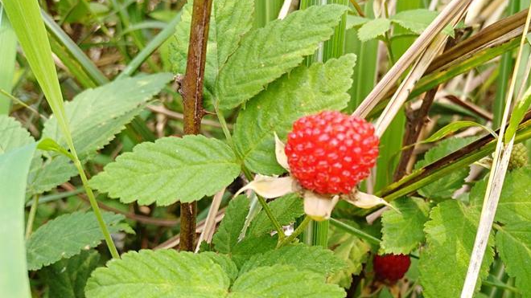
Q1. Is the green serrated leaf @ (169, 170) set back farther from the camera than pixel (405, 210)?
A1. No

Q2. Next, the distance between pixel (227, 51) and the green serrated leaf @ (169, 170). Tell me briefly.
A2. Roughly 0.035 meters.

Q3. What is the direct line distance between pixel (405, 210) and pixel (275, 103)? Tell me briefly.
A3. I'd say 0.054 meters.

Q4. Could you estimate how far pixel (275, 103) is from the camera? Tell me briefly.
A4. Around 0.224 meters.

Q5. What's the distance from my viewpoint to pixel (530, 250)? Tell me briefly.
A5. Maybe 0.240 meters.

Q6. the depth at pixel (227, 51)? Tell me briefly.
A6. About 0.231 meters from the camera.

